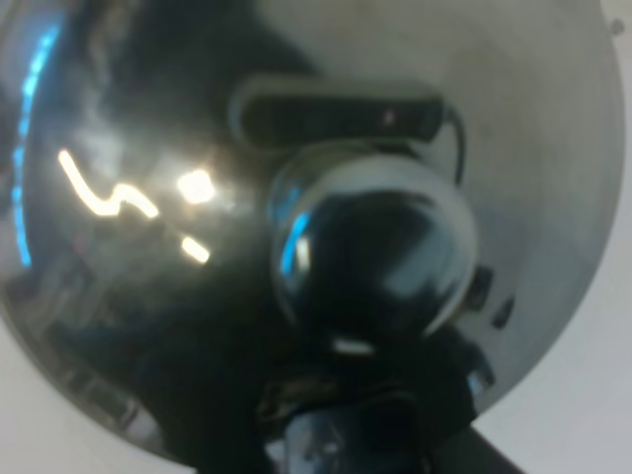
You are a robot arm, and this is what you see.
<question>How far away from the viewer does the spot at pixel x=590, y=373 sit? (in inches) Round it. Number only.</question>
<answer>8</answer>
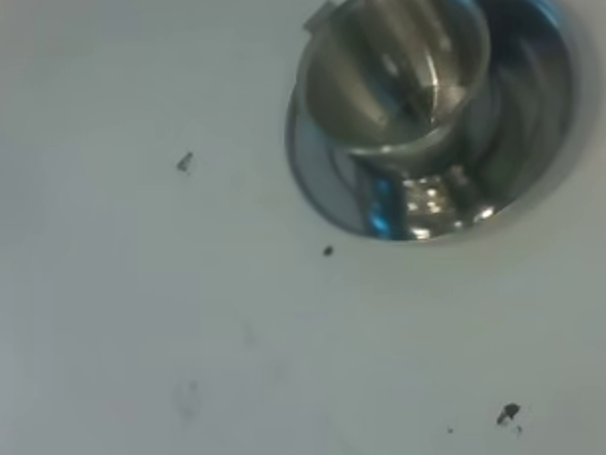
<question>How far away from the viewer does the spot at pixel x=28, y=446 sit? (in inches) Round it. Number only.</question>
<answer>17</answer>
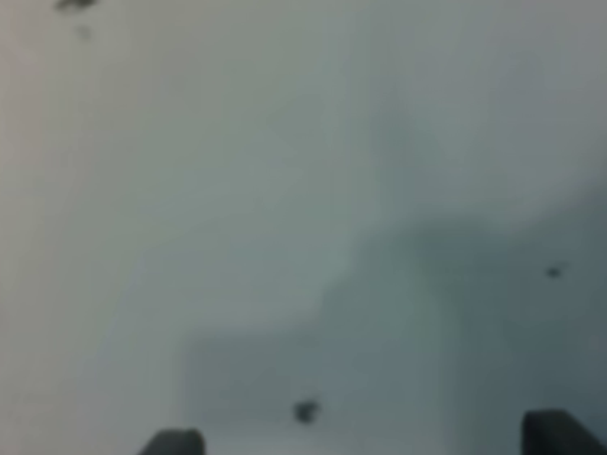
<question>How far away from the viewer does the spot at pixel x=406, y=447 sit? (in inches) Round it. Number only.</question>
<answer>7</answer>
